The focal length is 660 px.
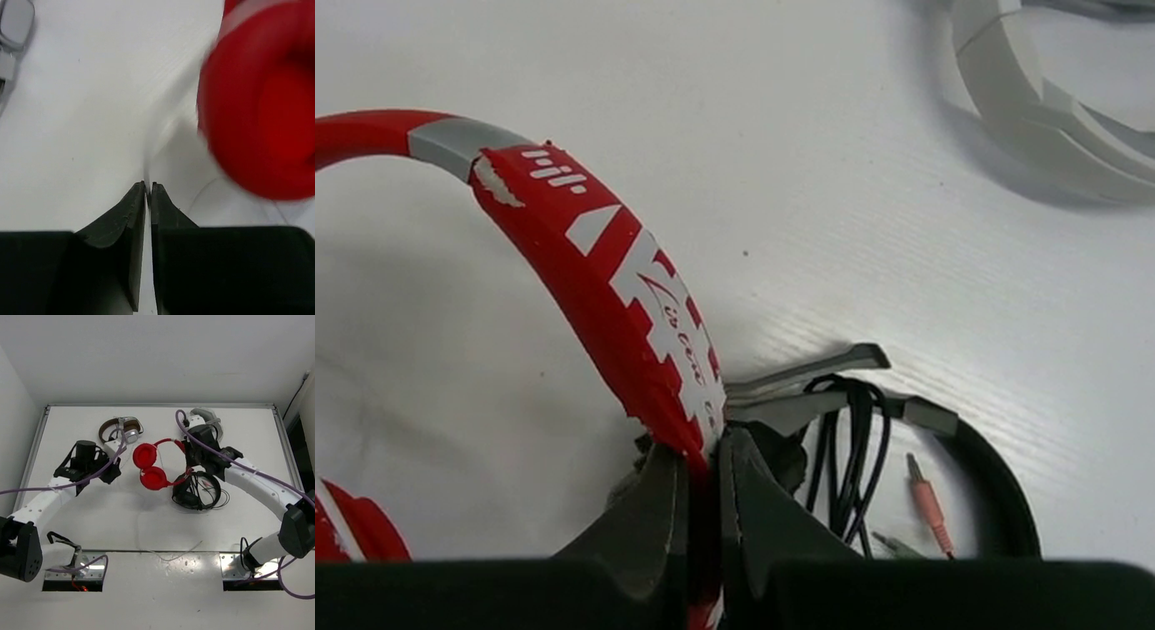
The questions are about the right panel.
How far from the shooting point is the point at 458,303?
1.044 ft

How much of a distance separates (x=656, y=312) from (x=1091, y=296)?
0.276m

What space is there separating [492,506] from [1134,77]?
0.376 meters

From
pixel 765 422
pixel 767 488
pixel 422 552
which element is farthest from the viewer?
pixel 422 552

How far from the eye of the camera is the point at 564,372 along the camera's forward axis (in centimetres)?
31.7

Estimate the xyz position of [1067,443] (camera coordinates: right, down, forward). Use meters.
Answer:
(0.160, 0.062, 0.316)

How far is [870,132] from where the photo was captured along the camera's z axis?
324 mm

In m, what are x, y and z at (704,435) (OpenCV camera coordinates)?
(-0.006, 0.022, 0.120)

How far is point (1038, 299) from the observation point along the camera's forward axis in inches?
12.59

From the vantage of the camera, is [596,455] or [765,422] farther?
[596,455]

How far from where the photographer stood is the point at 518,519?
312 millimetres

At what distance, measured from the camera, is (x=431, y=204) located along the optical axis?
0.321 meters

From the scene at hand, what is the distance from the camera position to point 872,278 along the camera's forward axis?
320 mm

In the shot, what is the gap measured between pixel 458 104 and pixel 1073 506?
35.8cm

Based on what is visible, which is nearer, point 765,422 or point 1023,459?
point 765,422

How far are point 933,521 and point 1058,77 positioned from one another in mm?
222

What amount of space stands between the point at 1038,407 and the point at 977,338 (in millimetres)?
45

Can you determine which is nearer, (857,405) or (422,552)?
(857,405)

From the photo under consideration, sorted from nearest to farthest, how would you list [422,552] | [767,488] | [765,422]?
[767,488] → [765,422] → [422,552]

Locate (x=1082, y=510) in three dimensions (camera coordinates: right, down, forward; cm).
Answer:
(16.7, 9.4, 31.4)

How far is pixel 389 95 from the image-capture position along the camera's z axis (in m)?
0.324

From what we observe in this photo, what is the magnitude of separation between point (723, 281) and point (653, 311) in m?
0.204

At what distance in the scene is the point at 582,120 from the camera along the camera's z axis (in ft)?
1.061
